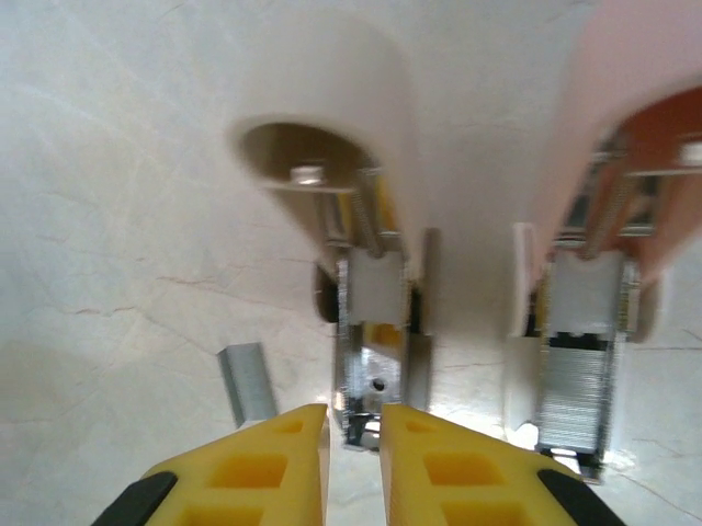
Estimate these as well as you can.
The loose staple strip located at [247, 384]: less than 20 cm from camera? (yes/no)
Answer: yes
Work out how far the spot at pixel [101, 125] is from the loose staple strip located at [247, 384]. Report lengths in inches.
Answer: Looks like 3.8 in.
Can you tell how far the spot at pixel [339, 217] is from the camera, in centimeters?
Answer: It's 8.7 cm away.
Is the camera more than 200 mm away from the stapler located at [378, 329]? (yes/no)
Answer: no
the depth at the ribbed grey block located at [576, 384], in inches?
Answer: 3.7 in.
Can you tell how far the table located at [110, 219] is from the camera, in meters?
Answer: About 0.144 m.
